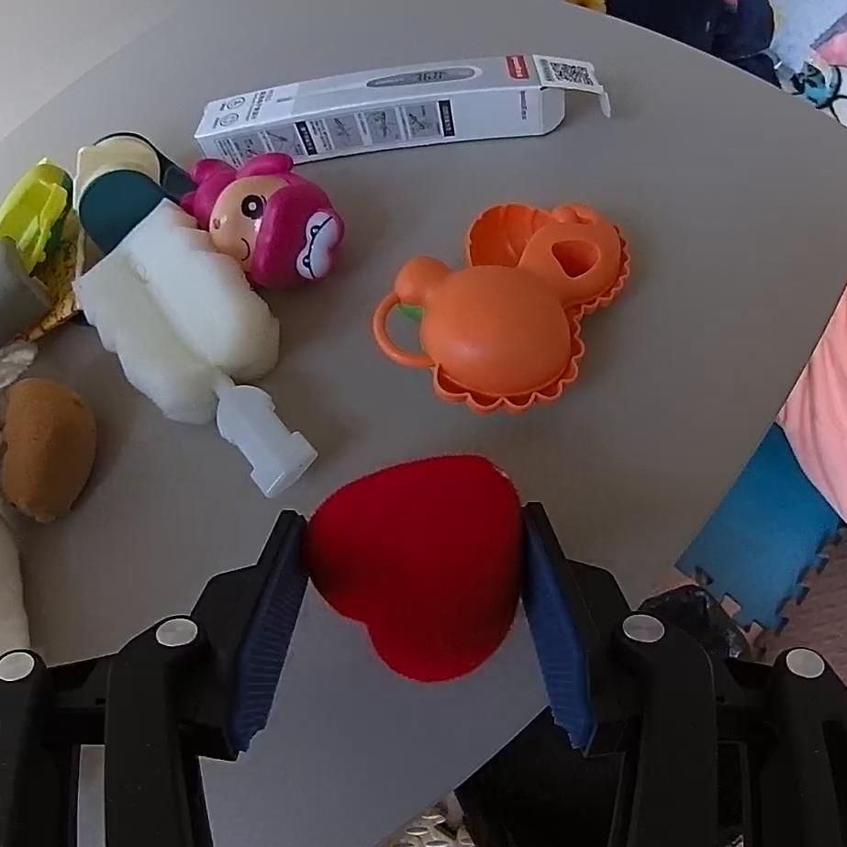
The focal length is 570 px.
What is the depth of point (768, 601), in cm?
72.0
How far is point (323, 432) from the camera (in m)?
0.160
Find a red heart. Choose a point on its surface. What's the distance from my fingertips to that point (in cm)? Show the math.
Where the fingertips would meet: pixel (414, 538), depth ≈ 12.9 cm
Red heart: pixel (413, 551), depth ≈ 10.4 cm
Ahead = object depth − fingertip depth = 10.4 − 12.9 = -2.5 cm
Right of the fingertips ≈ 0.0 cm
Down from the fingertips ≈ -0.5 cm
Total distance = √(ahead² + right² + down²) = √((-2.5)² + 0.0² + (-0.5)²) = 2.5 cm
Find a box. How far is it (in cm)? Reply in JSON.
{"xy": [495, 94], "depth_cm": 18.8}
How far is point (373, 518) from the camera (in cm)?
10.8
